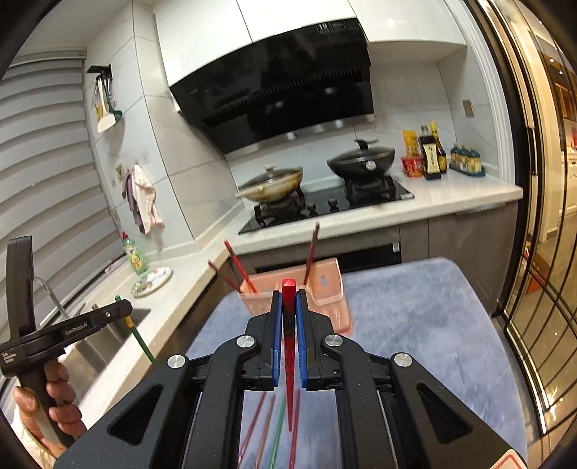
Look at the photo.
Q1. Say the depth of the cloth at (415, 325). Answer in millimeters. Answer in a sentence.
A1. Its depth is about 360 mm.

Q2. From point (458, 344), how far is the cloth at (415, 325) in millimeters? Answer in a sentence.
A2. I get 101 mm.

Q3. From where this photo was taken, how far away is point (191, 294) in millimeters? Tell me briefly.
A3. Roughly 640 mm from the viewpoint.

Q4. distance from camera to point (440, 101) in millimeters? Tell me briefly.
A4. About 906 mm from the camera.

Q5. Find the distance between point (458, 344) and the camera. Answer in millimeters. Answer in a sentence.
A5. That's 276 mm.

Q6. From the camera, how far is point (248, 70) in millimeters? Tell me briefly.
A6. Around 730 mm.

